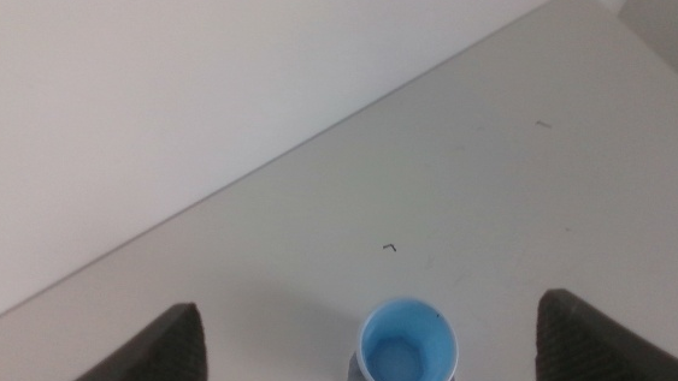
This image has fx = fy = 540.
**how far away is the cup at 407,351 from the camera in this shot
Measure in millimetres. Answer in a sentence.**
It's roughly 454 mm from the lens.

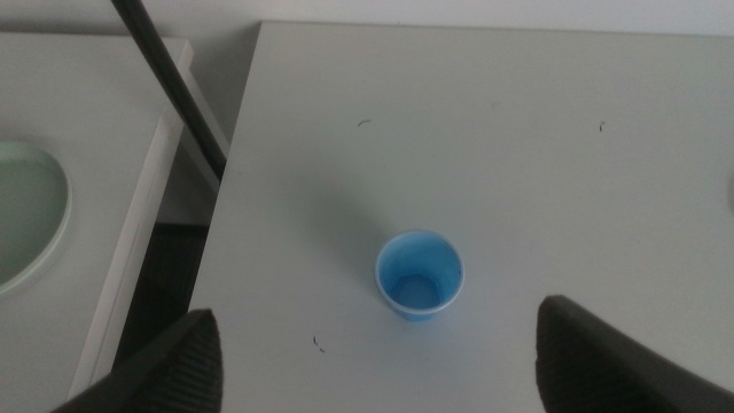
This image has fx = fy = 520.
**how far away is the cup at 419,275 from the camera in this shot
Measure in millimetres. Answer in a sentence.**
It's roughly 484 mm from the lens.

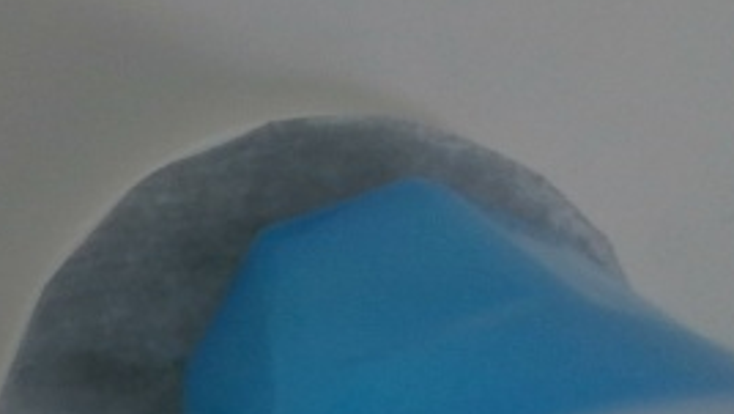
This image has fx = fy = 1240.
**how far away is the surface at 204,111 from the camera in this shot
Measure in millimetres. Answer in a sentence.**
It's roughly 165 mm from the lens.

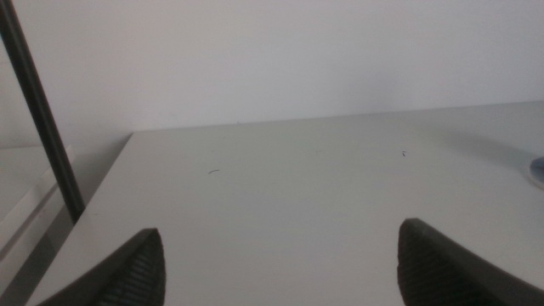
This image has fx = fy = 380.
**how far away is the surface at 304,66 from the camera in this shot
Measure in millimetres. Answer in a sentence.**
It's roughly 612 mm from the lens.

